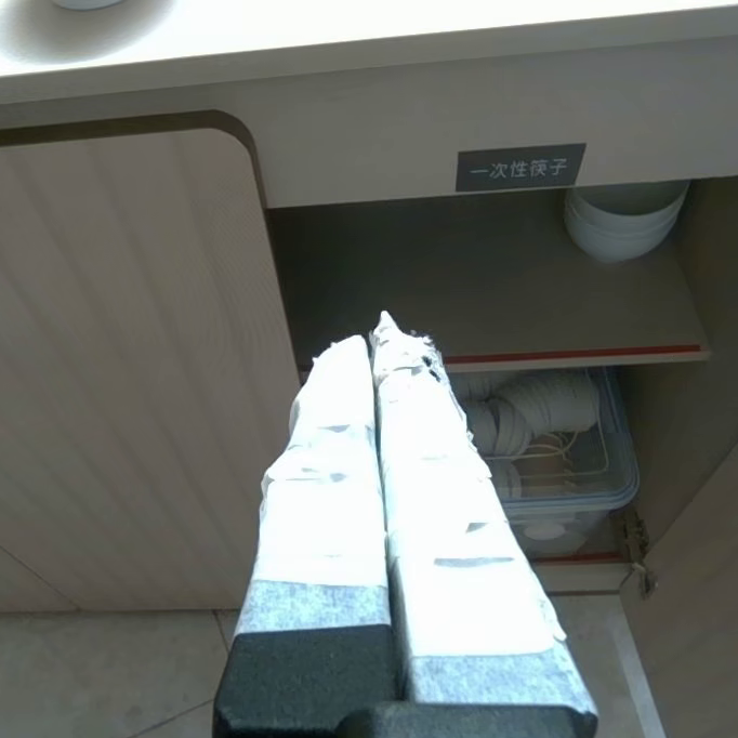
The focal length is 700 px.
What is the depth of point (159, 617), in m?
1.10
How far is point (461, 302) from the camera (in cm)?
76.3
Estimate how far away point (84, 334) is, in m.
0.48
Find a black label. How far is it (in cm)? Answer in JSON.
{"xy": [535, 166], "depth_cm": 37.8}
